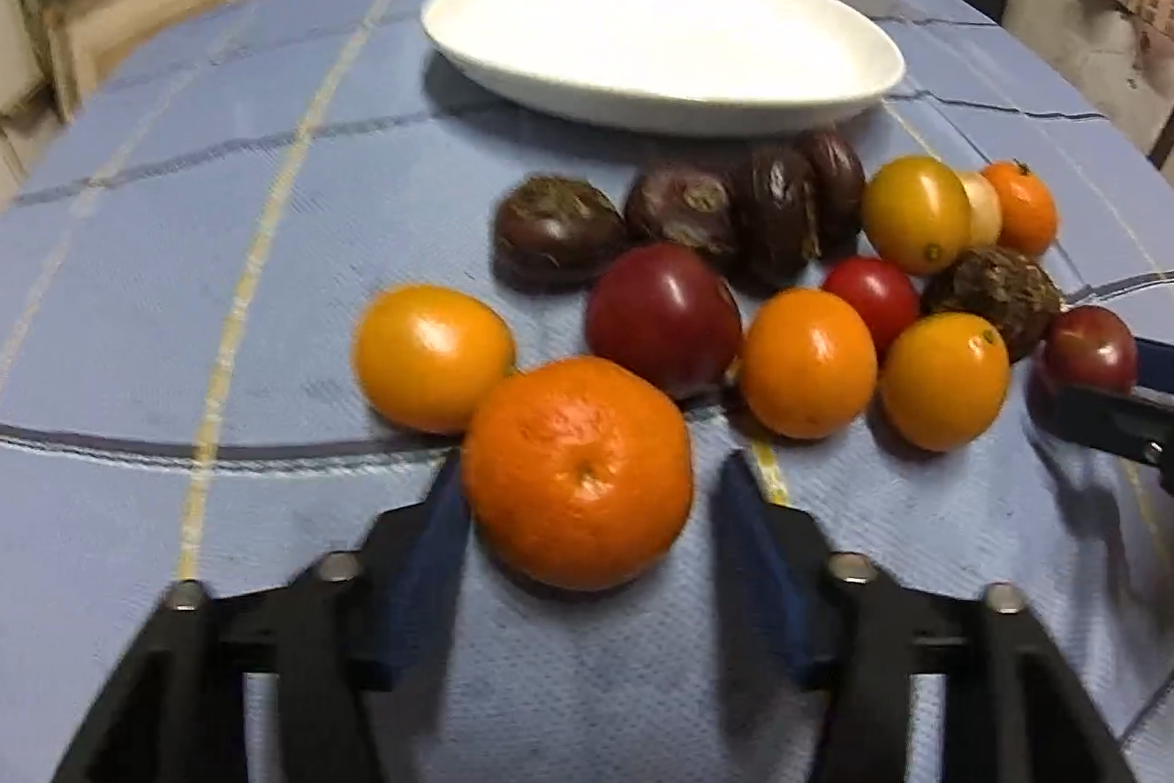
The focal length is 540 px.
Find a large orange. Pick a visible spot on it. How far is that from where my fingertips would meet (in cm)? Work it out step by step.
Where the fingertips would meet: at (592, 469), depth ≈ 13.1 cm
Large orange: at (578, 472), depth ≈ 9.2 cm
Ahead = object depth - fingertip depth = 9.2 - 13.1 = -3.9 cm
Right of the fingertips ≈ -0.2 cm
Down from the fingertips ≈ -1.0 cm
Straight-line distance = √(ahead² + right² + down²) = √((-3.9)² + (-0.2)² + (-1.0)²) = 4.0 cm
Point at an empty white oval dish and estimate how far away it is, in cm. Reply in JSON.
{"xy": [691, 123], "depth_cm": 18.5}
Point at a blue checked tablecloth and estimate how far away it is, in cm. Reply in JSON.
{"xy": [161, 242], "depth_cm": 18.3}
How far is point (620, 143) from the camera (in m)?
0.217
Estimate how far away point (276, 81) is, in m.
0.273
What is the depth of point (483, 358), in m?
0.120
